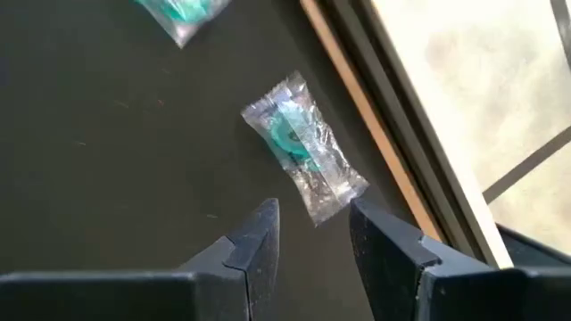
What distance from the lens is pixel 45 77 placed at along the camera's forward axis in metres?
0.137

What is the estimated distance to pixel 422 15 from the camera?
1.092 m

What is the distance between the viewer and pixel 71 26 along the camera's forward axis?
0.447 ft

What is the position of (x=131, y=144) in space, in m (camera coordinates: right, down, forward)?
(-0.084, -0.008, 0.152)

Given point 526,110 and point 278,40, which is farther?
point 526,110

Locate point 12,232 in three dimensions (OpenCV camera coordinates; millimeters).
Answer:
(-142, 37, 145)

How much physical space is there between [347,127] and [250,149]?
0.202 ft

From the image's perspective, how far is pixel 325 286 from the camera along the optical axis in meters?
0.196

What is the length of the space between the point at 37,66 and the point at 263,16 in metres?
0.113

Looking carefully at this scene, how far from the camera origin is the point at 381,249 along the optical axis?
0.077 m

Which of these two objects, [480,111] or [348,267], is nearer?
[348,267]

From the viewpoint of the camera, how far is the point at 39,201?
0.479 ft

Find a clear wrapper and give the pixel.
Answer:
(303, 160)

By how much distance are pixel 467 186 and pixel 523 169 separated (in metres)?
1.517

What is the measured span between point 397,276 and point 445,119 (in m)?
0.150

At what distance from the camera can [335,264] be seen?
0.639 ft

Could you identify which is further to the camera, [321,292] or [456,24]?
[456,24]

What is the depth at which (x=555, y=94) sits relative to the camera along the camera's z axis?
132.5 cm
